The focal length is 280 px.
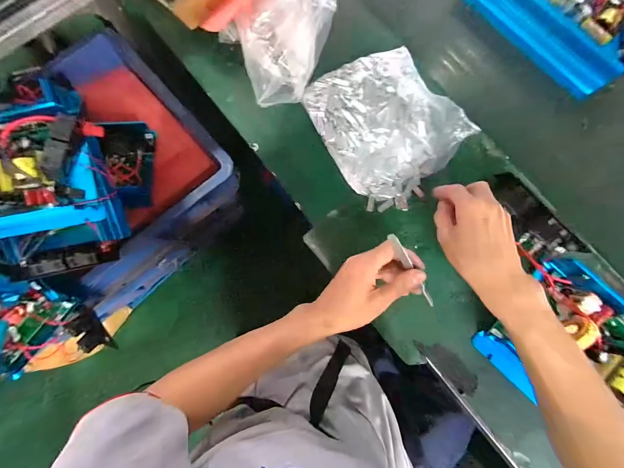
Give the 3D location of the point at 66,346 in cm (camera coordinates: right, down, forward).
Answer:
(-43.2, 19.9, 50.0)

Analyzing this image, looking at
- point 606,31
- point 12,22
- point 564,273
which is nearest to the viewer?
point 564,273

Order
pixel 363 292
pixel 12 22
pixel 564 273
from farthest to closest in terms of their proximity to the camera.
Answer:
pixel 12 22, pixel 564 273, pixel 363 292

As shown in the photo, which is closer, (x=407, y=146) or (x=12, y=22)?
(x=407, y=146)

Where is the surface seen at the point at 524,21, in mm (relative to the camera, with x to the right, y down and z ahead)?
(337, -337, 447)

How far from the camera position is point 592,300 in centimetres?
33.6

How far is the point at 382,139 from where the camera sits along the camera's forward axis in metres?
0.41

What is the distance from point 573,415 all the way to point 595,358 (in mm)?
143

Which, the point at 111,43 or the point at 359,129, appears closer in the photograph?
the point at 359,129

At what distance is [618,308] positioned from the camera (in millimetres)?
334

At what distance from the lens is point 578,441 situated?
244mm

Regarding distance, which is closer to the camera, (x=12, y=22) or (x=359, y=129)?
(x=359, y=129)

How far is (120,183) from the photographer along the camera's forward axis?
50.7 centimetres

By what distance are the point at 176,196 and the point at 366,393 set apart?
511 millimetres

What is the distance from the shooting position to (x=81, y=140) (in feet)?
1.29

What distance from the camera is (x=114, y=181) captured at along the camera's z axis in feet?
1.63

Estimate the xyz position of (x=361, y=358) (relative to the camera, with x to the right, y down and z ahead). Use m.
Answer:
(0.084, 0.209, 0.473)

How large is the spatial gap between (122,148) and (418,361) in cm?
58.8

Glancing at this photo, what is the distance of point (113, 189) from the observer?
1.627 feet

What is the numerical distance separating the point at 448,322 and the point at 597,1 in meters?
0.53

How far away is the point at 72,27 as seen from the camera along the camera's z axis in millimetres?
537

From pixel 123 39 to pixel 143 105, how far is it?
133 millimetres

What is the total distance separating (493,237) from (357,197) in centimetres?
17.5
